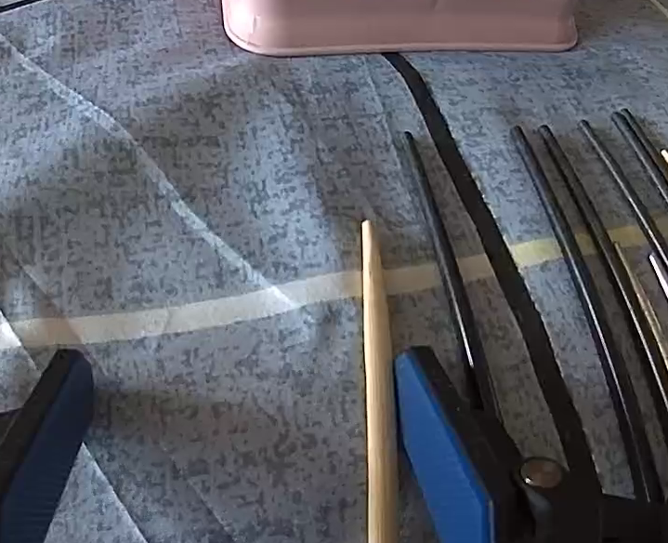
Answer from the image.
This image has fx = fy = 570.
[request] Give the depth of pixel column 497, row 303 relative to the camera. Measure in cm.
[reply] 14.1
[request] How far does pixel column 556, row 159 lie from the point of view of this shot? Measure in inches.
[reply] 6.7
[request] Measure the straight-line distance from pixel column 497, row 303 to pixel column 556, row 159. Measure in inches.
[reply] 2.3
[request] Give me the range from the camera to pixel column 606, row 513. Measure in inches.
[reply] 3.1
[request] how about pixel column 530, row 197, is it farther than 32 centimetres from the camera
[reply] Nope
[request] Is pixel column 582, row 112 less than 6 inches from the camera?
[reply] Nope
